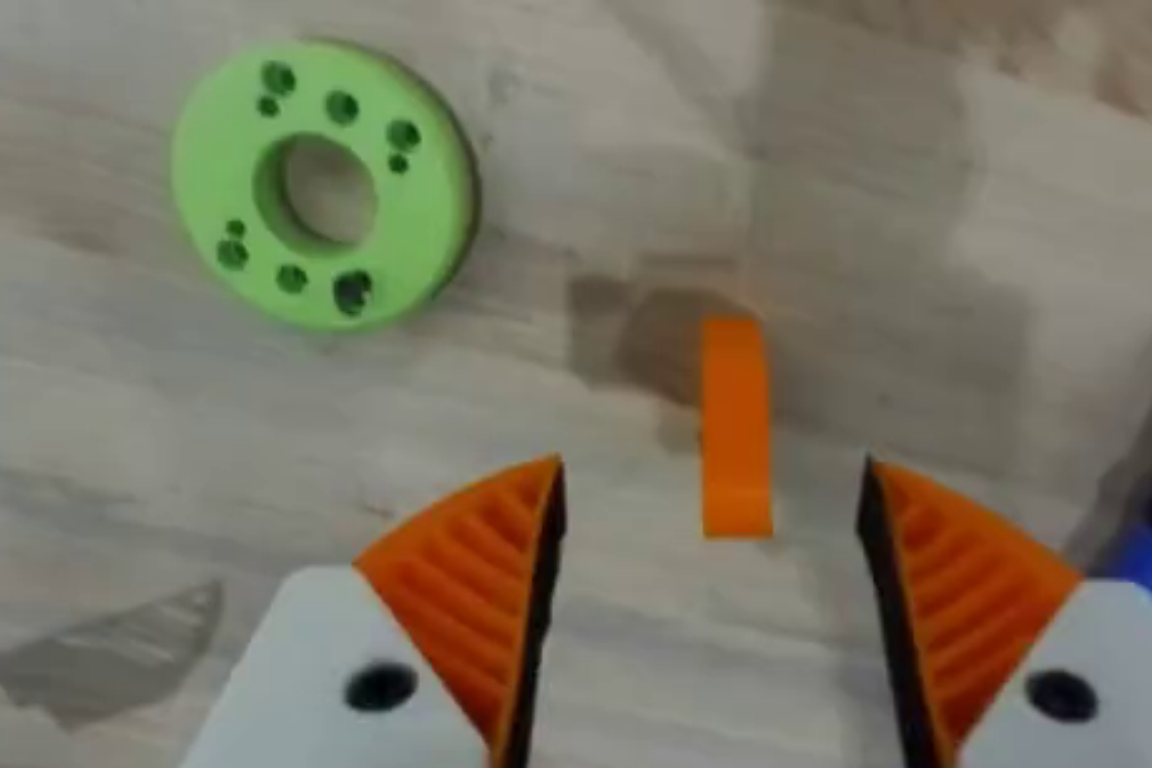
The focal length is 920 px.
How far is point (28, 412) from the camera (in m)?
0.327
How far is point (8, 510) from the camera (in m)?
0.344
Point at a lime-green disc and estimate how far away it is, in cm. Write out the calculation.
Location: (304, 89)
Edge pixels: (271, 314), (374, 55)
Apparent size = √((374 - 271)² + (314 - 55)²) = 279 px
Physical size ≈ 8.7 cm
Depth = focal length · physical size / apparent size = 920 · 8.7 / 279 = 28.7 cm
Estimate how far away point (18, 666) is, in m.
0.377
